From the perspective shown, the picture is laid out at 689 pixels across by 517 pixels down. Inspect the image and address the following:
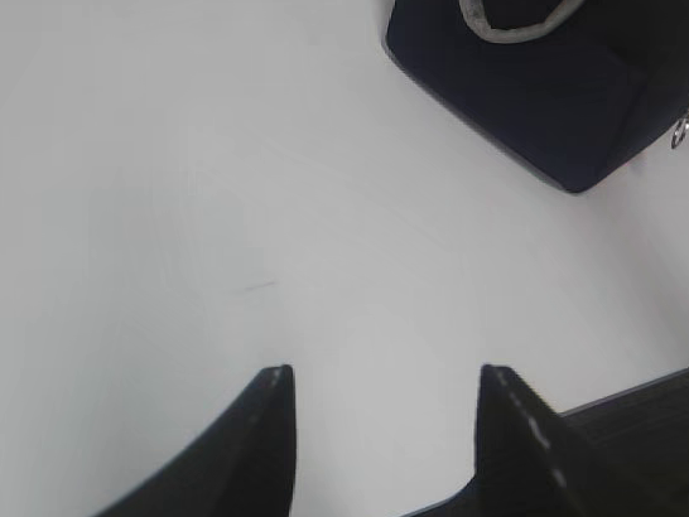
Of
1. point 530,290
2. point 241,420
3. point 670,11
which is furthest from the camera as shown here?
point 530,290

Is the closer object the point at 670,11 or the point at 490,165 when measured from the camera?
the point at 670,11

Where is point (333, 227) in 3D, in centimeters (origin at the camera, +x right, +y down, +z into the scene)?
(-0.9, -2.5, 50.8)

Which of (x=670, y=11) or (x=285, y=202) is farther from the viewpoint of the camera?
(x=285, y=202)

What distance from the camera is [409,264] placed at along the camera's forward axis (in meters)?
0.490

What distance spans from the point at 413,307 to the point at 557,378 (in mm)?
115

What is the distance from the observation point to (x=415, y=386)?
440 millimetres

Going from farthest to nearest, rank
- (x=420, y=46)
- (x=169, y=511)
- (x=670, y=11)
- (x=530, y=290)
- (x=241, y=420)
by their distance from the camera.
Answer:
(x=420, y=46), (x=530, y=290), (x=670, y=11), (x=241, y=420), (x=169, y=511)

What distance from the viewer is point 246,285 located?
48.1cm

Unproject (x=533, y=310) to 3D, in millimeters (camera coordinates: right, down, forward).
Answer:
(143, 40, 469)

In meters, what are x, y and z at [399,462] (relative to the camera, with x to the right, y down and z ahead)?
(0.037, 0.135, 0.414)

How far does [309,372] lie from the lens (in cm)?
44.6

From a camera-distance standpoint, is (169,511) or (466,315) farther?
(466,315)

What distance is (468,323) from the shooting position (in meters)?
0.464

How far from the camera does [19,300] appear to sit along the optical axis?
475 millimetres

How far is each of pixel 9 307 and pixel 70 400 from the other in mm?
93

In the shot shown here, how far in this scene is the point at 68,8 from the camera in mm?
644

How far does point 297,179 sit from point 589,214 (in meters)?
0.248

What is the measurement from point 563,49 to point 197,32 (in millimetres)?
362

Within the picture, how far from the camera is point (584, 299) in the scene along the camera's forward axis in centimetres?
47.3

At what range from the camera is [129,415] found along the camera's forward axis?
43.1cm

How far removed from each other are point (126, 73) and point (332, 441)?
0.399m

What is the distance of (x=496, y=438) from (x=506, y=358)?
36.2 centimetres
